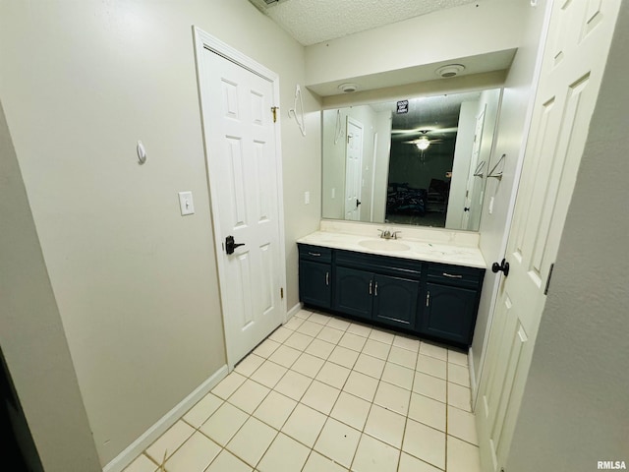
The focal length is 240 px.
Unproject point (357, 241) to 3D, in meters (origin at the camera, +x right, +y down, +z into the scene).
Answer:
(0.42, 0.05, 2.40)

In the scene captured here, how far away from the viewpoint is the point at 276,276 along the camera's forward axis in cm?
219

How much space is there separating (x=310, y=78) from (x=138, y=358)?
240cm

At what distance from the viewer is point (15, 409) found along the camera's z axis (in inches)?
29.1

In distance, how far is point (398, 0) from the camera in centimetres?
155

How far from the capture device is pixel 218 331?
1657 mm

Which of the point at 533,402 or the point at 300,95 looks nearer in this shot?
the point at 533,402

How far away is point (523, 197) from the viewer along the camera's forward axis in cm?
105

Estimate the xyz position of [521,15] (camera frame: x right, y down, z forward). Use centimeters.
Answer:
(126, -135, 148)

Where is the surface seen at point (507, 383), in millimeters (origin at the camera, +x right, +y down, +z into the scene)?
(763, 584, 955)

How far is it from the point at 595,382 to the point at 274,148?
6.51 feet

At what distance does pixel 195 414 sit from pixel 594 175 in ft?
6.67

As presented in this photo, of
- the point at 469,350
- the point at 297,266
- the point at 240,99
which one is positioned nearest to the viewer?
the point at 240,99

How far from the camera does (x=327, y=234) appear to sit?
2.64m

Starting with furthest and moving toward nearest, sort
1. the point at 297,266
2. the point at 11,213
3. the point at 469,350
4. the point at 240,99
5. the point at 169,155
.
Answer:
the point at 297,266 → the point at 469,350 → the point at 240,99 → the point at 169,155 → the point at 11,213

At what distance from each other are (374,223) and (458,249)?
798 mm

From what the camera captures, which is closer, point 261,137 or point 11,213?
point 11,213

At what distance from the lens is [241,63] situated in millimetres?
1573

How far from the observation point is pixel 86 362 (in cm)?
103

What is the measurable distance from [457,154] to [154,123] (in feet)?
7.44

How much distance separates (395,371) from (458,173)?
5.73ft

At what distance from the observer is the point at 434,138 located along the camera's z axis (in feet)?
7.20
